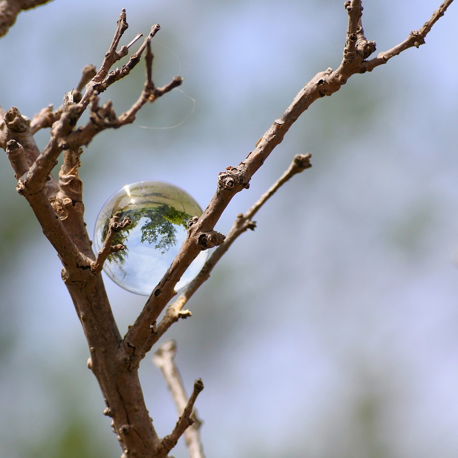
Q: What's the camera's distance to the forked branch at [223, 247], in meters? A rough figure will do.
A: It's about 0.18 meters away.
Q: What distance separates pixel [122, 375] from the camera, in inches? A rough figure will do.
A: Roughly 7 inches.
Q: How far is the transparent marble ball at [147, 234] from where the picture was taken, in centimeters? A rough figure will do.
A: The transparent marble ball at [147, 234] sits about 16 centimeters away.
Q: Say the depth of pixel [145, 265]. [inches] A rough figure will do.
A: Maybe 6 inches.
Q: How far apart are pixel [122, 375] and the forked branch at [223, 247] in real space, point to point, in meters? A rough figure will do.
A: Around 0.03 meters.
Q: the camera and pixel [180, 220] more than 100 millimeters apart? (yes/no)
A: Yes.
